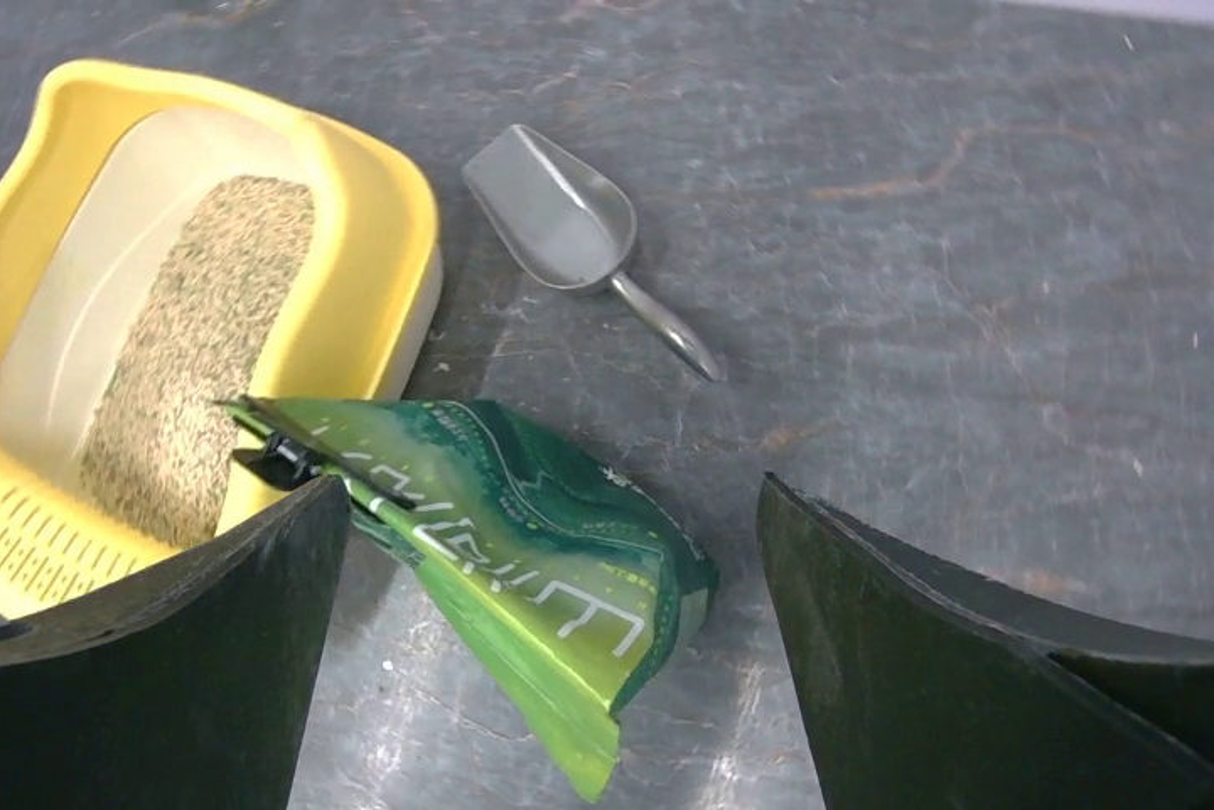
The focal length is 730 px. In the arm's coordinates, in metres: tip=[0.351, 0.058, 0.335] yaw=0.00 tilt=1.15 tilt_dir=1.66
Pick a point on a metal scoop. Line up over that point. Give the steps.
Metal scoop: at (560, 215)
Spot straight below the gripper: (635, 546)
Offset right in the picture: about -0.057 m
Offset up in the picture: about 0.241 m
Picture right, in the arm's axes = (cos(yaw), sin(yaw)) = (cos(0.00), sin(0.00)) = (1.000, 0.000)
Picture up, in the arm's axes = (-sin(yaw), cos(yaw)) = (0.000, 1.000)
Move = offset right * picture right + offset up * picture up = -0.057 * (1.000, 0.000) + 0.241 * (0.000, 1.000) = (-0.057, 0.241) m
New position = tip + move = (0.351, 0.058) + (-0.057, 0.241) = (0.294, 0.299) m
Distance to move = sqrt((-0.057)^2 + 0.241^2) = 0.248 m
Lined up before the move (within 0.02 m)? 0.248 >= 0.02, so no
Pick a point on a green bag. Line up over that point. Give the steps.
Green bag: at (565, 574)
Spot straight below the gripper: (635, 546)
Offset right in the picture: about -0.024 m
Offset up in the picture: about -0.012 m
Picture right, in the arm's axes = (cos(yaw), sin(yaw)) = (cos(0.00), sin(0.00)) = (1.000, 0.000)
Picture up, in the arm's axes = (-sin(yaw), cos(yaw)) = (0.000, 1.000)
Move = offset right * picture right + offset up * picture up = -0.024 * (1.000, 0.000) + (-0.012) * (0.000, 1.000) = (-0.024, -0.012) m
New position = tip + move = (0.351, 0.058) + (-0.024, -0.012) = (0.327, 0.046) m
Distance to move = sqrt((-0.024)^2 + (-0.012)^2) = 0.027 m
Lined up before the move (within 0.02 m)? 0.027 >= 0.02, so no
